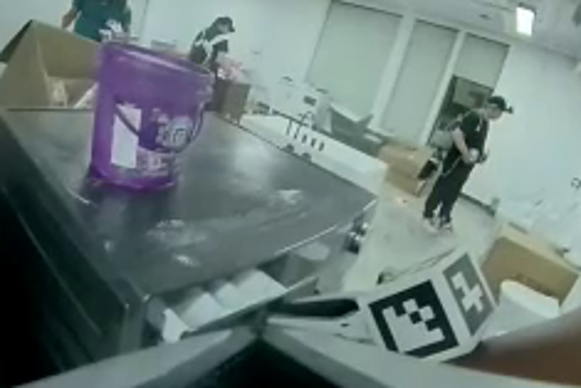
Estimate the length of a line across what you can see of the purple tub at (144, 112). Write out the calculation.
Physical size ≈ 14.4 cm
Opposite edges: (95, 113), (200, 122)
Apparent size = √((200 − 95)² + (122 − 113)²) = 105 px
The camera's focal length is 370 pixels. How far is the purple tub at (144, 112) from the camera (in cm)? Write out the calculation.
Depth = focal length × physical size ÷ apparent size = 370 × 14.4 ÷ 105 = 50.7 cm
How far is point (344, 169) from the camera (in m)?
3.117
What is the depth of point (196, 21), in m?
5.190
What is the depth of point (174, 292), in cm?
33.5
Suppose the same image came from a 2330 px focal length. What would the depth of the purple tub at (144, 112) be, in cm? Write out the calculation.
Depth = focal length × physical size ÷ apparent size = 2330 × 14.4 ÷ 105 = 319.5 cm
